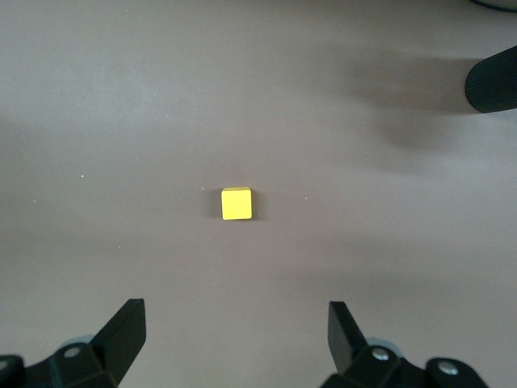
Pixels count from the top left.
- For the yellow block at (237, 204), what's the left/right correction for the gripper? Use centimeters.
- left by 2.5 cm
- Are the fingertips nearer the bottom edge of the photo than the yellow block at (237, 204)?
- yes
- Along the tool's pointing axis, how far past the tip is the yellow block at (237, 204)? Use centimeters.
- 37.0 cm
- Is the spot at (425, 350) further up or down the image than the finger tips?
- down
